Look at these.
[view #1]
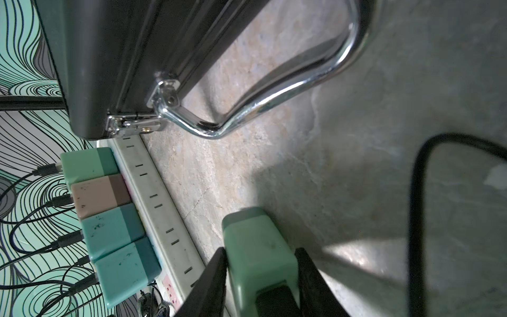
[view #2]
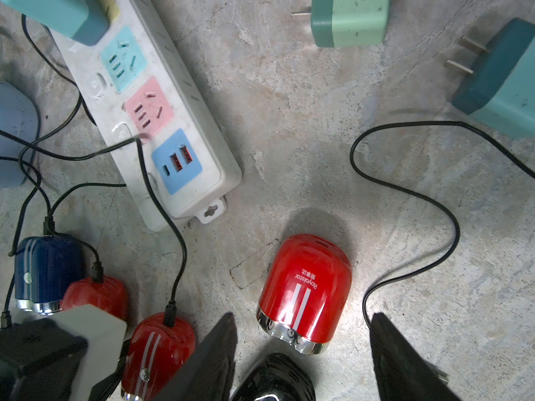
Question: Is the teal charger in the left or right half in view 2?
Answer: right

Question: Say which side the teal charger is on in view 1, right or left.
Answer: left

